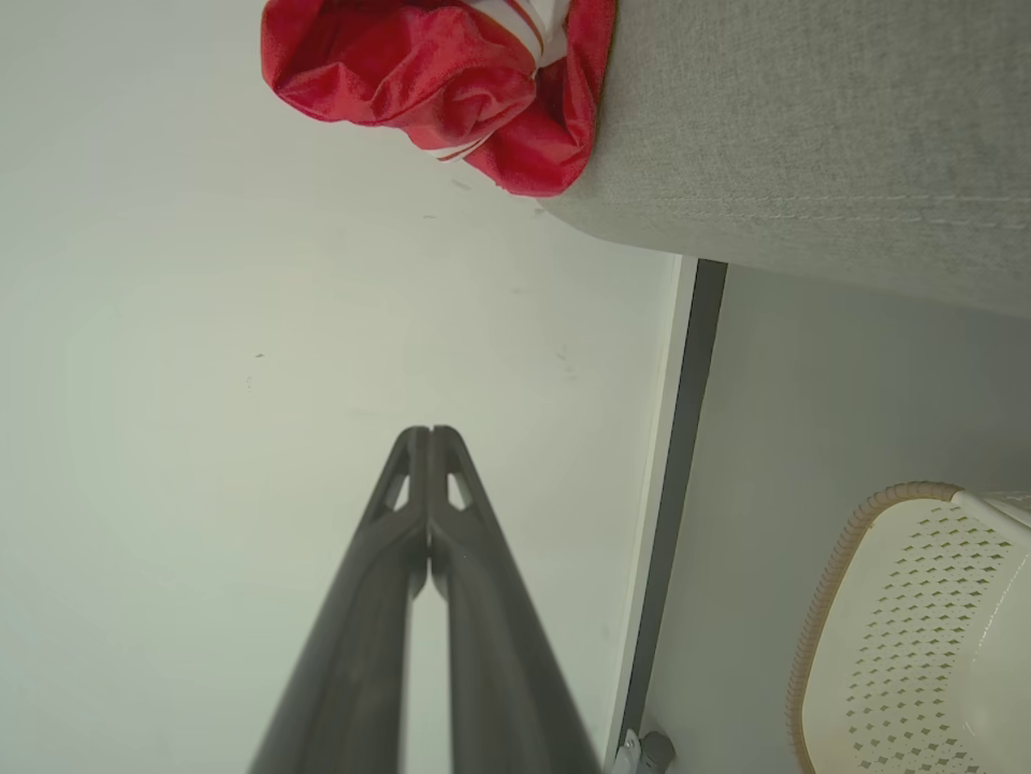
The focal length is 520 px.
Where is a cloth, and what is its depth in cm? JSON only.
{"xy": [472, 73], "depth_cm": 20.5}
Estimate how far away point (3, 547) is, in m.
0.686
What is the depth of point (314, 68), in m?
0.214
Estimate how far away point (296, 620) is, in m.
0.818
